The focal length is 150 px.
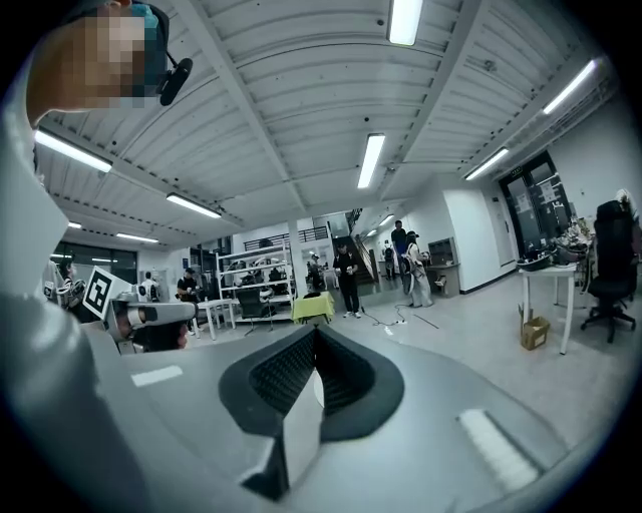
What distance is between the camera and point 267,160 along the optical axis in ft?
7.052

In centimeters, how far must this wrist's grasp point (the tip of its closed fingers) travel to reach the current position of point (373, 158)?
238.0

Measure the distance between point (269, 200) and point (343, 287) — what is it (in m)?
2.667

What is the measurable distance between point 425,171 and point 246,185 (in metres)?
4.026

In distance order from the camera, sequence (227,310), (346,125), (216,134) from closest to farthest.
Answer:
(216,134) < (346,125) < (227,310)

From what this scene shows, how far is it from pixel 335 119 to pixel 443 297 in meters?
4.101

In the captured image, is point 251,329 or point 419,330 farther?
point 251,329

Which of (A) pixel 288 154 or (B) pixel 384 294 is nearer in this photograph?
(A) pixel 288 154

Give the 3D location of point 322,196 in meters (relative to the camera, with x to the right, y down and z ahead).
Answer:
(0.088, -1.440, 3.761)

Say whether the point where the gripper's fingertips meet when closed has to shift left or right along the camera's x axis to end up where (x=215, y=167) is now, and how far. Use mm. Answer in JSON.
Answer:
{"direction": "left", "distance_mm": 1652}

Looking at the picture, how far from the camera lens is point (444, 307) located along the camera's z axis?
2.408 metres

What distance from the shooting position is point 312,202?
401.3 cm

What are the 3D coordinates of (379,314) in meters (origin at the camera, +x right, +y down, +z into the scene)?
(1.311, 1.324, 3.039)

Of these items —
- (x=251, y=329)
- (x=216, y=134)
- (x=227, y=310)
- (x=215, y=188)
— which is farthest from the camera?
(x=227, y=310)

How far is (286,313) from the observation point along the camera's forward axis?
3726 mm

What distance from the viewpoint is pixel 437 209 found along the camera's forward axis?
3210mm

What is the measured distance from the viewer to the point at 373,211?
5.062 m

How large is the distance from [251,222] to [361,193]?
3.346 metres

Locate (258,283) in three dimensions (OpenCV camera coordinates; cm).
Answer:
(-168.3, 83.4, 402.1)

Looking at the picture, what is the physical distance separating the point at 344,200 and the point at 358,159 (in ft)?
5.447

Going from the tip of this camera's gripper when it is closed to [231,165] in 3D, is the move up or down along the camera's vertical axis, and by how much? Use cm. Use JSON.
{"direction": "up", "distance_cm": 145.0}

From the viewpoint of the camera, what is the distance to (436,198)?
315.2 cm

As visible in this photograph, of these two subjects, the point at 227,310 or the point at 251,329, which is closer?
the point at 251,329

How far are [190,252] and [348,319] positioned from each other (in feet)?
24.858

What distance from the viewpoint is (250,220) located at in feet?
14.510

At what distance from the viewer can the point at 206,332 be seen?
10.240 ft

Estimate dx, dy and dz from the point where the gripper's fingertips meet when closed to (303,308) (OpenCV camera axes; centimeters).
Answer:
(-28.3, 97.2, 262.3)
